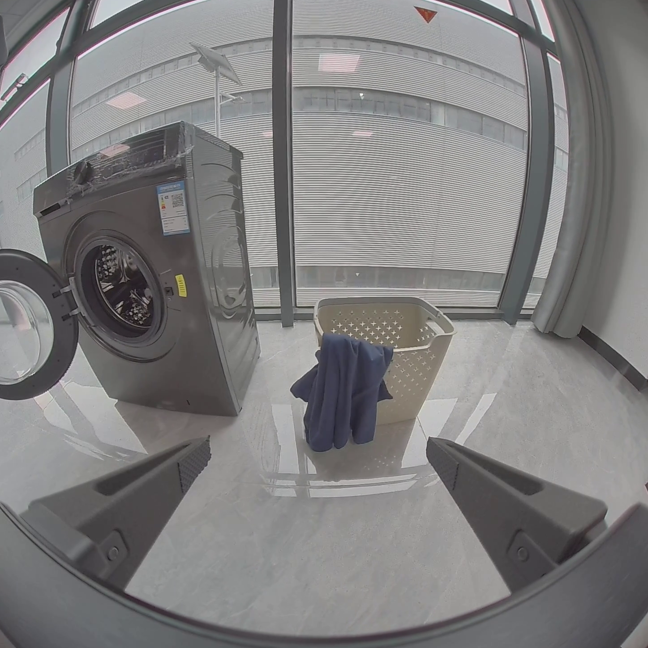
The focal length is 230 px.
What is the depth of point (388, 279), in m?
1.337
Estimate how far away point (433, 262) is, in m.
1.281
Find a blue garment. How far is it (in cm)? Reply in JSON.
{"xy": [344, 392], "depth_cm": 54.7}
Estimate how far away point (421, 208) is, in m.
1.131
